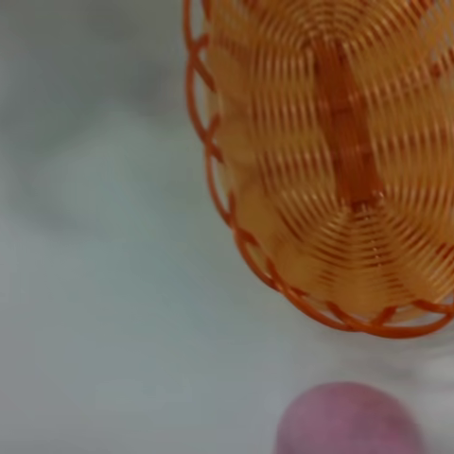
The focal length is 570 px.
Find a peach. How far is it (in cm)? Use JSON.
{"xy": [350, 420], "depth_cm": 20.8}
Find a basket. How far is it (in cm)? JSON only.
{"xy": [357, 161], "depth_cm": 23.1}
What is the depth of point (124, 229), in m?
0.240
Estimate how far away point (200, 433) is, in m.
0.223
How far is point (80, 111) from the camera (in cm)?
25.0
